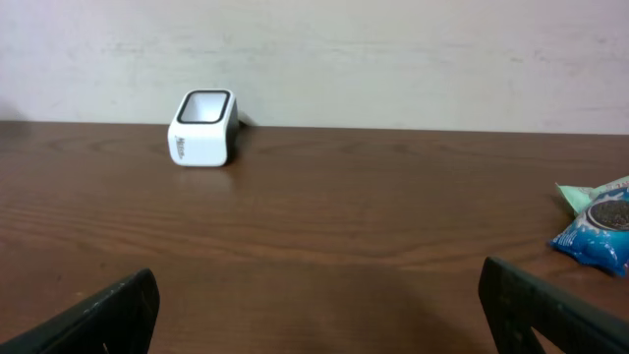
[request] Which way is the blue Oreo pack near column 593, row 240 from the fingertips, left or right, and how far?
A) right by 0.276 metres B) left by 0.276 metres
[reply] A)
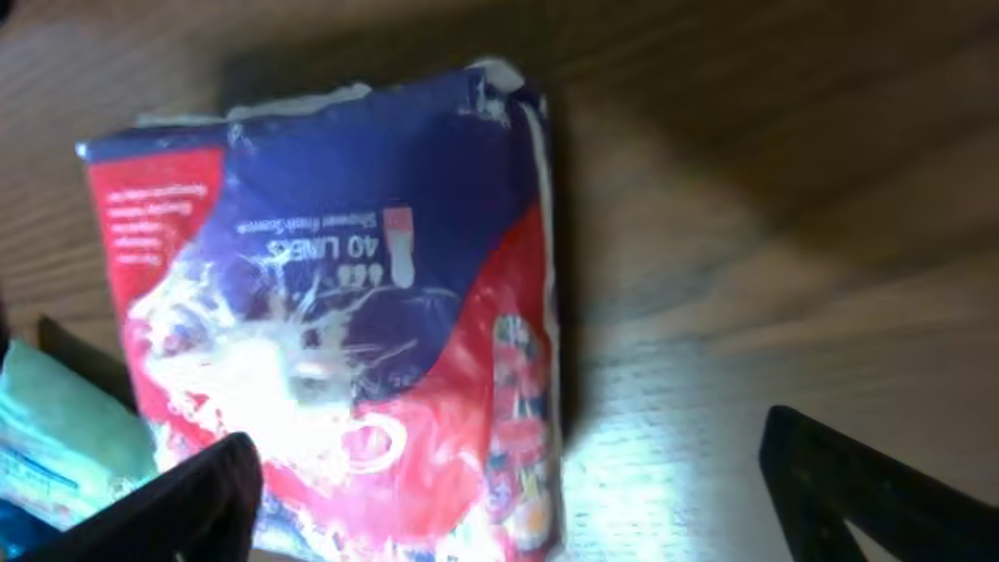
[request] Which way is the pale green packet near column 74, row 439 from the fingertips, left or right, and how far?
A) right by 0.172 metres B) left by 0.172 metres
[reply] B)
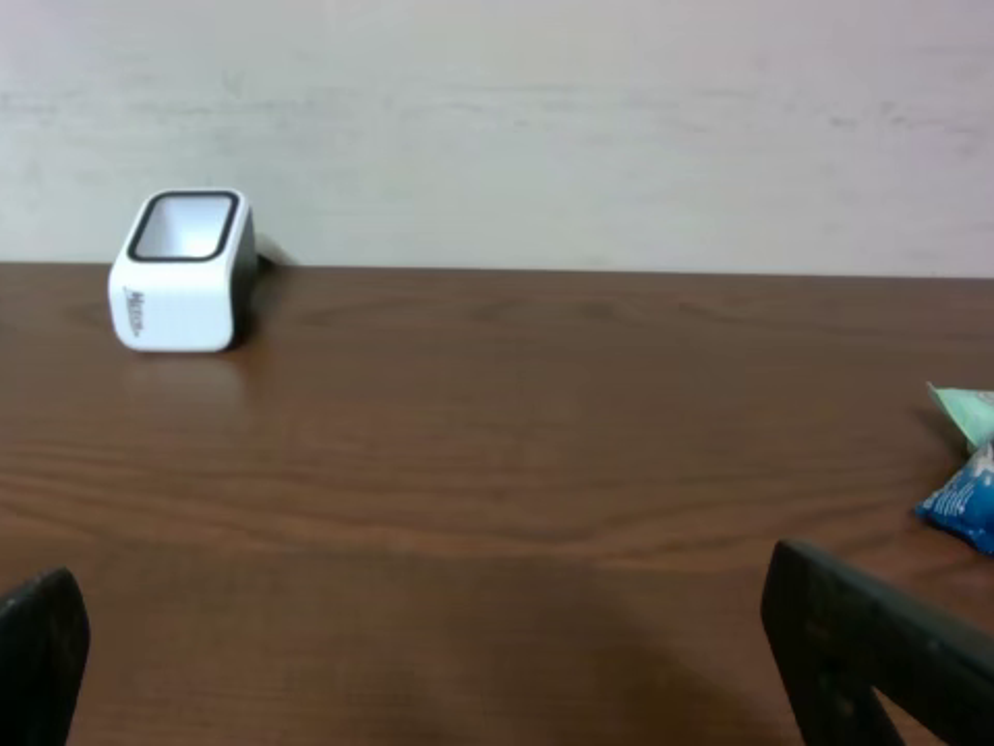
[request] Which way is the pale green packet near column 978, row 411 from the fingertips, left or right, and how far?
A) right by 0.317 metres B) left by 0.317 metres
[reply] A)
